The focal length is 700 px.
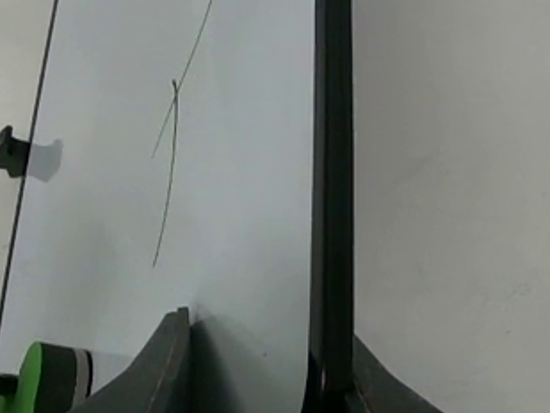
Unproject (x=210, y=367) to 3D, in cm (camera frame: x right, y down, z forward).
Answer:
(-1.2, 3.1, 13.0)

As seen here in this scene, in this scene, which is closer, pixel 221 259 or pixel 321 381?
pixel 321 381

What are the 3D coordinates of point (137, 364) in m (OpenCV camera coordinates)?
(-0.022, 0.026, 0.112)

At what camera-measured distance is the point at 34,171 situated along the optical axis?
382 millimetres

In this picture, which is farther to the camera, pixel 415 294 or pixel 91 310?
pixel 415 294

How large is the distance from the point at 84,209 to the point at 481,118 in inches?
8.15

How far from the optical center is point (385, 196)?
35.1 centimetres

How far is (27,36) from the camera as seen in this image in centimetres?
47.2

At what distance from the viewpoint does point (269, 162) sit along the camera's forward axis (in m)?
0.131

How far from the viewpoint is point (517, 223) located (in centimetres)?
32.7

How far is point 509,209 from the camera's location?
331 mm

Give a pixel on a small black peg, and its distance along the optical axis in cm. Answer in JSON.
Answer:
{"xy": [9, 150], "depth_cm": 40.5}

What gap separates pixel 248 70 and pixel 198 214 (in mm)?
33

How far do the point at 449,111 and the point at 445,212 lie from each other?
0.057 m

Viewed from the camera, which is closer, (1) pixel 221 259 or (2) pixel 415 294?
(1) pixel 221 259

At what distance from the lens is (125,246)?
196mm

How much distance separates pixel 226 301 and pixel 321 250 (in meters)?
0.031

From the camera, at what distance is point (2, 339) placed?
0.352 metres
